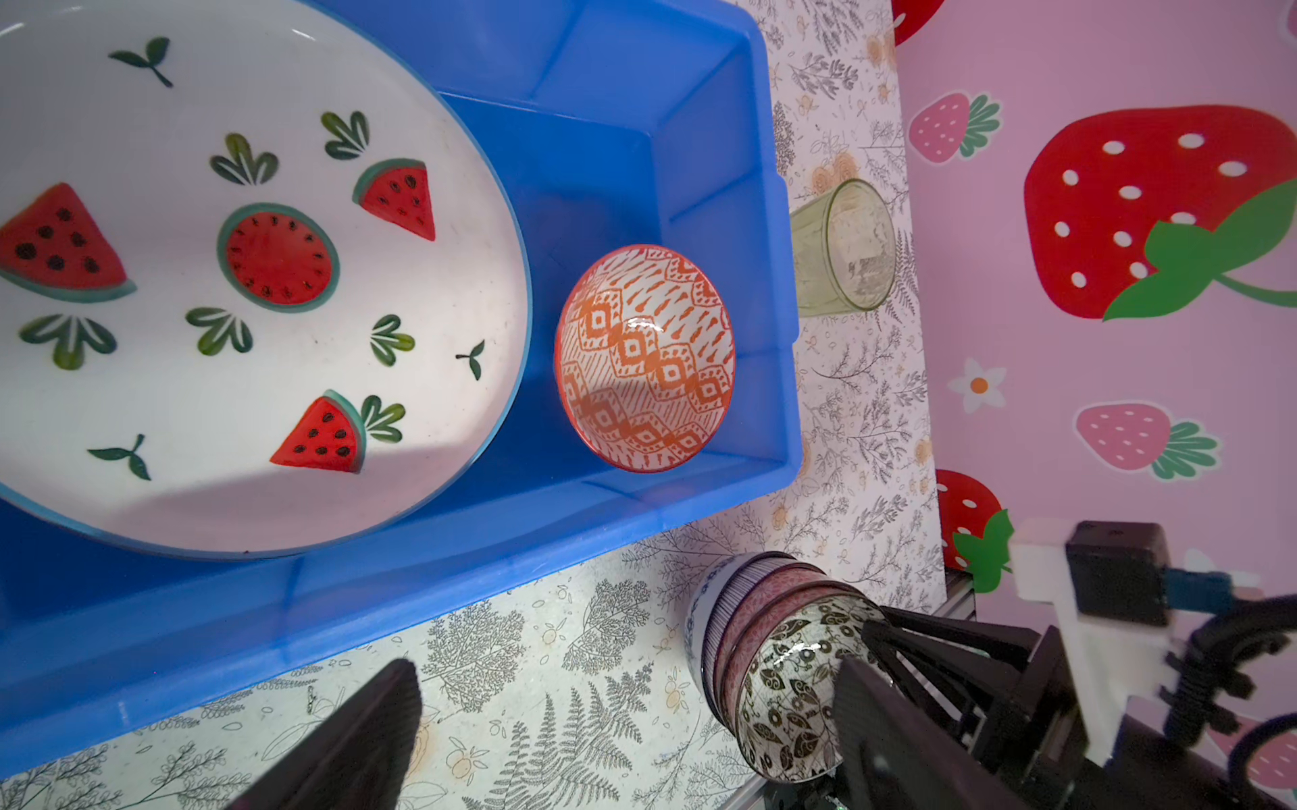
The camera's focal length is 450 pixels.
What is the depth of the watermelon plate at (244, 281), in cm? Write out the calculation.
Actual size ≈ 3.9 cm
Edge pixels: (252, 300), (305, 216)
Apparent size = √((305 − 252)² + (300 − 216)²) = 99 px
Distance = focal length × actual size / apparent size = 450 × 3.9 / 99 = 17.7 cm
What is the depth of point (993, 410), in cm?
54.7
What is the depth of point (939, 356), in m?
0.582
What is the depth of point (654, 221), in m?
0.324
